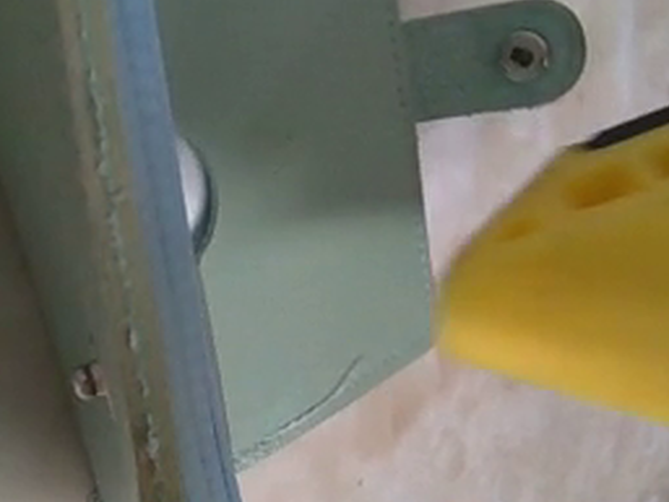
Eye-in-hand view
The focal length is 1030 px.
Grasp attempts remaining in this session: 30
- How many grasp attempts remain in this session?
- 30 grasp attempts
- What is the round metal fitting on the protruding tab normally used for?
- Fastening the item closed
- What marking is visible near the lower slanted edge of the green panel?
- A thin, dark, curved line resembling a crease or scratch runs near the lower edge.
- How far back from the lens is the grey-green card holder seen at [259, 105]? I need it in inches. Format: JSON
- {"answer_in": 6.7}
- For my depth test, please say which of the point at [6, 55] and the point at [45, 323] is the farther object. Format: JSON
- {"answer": "point at [45, 323]"}
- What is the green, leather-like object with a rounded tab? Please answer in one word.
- Wallet
